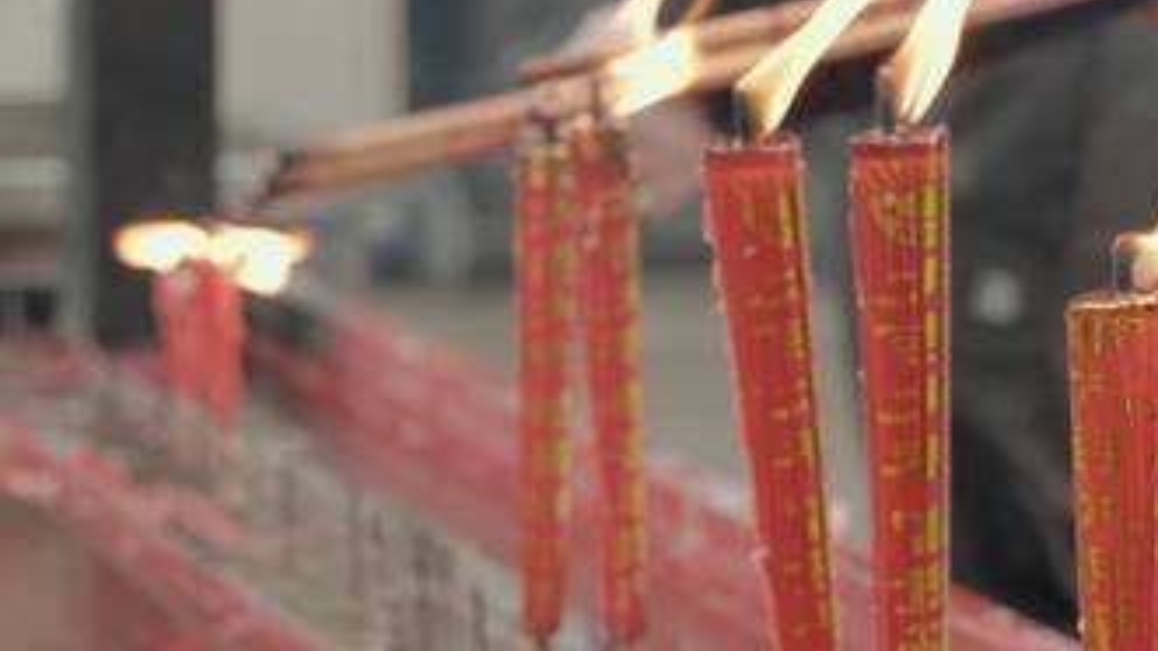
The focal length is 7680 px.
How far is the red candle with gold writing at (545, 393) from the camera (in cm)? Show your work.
Opposite edges: (542, 133), (542, 650)
True span: about 15.4 cm
Span in pixels = 650 - 133 = 517 px
Depth = focal length * true span / span in pixels = 7680 * 15.4 / 517 = 228.8 cm
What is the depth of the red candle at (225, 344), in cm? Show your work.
Opposite edges: (221, 267), (224, 425)
True span: about 5.7 cm
Span in pixels = sqrt((224 - 221)^2 + (425 - 267)^2) = 158 px
Depth = focal length * true span / span in pixels = 7680 * 5.7 / 158 = 277.1 cm
